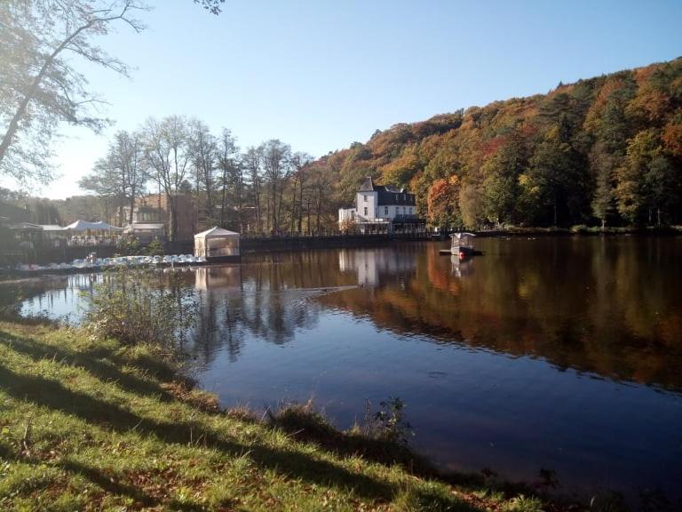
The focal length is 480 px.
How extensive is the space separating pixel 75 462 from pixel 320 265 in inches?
1339

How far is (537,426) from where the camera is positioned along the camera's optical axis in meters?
8.23

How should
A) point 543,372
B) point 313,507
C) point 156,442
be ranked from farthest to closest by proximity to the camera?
1. point 543,372
2. point 156,442
3. point 313,507

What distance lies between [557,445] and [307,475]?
14.8ft

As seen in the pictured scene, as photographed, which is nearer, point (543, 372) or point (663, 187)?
point (543, 372)

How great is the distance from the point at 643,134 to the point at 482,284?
56.4 metres

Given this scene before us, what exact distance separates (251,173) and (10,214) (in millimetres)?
29243

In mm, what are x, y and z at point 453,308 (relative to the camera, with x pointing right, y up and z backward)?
(4534, -2097, -19312)

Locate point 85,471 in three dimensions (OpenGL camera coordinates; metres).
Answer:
(-2.29, -1.94, -4.30)

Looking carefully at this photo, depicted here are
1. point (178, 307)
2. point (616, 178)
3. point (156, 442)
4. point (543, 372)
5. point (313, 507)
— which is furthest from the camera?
point (616, 178)

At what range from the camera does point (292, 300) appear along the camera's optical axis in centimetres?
2175

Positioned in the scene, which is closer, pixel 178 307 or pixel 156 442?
pixel 156 442

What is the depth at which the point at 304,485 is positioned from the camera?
15.3 ft

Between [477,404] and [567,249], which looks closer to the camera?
[477,404]

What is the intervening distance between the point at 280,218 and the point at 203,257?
2647cm

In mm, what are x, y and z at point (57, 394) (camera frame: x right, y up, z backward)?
(-3785, -1842, -6383)

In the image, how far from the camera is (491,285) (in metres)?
25.0

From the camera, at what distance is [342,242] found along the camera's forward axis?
6353 cm

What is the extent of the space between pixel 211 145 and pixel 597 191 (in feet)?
180

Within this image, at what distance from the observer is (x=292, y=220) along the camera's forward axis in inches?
2532

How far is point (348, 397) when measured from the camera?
9648 mm

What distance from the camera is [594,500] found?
18.9 feet

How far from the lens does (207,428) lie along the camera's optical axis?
6070 millimetres
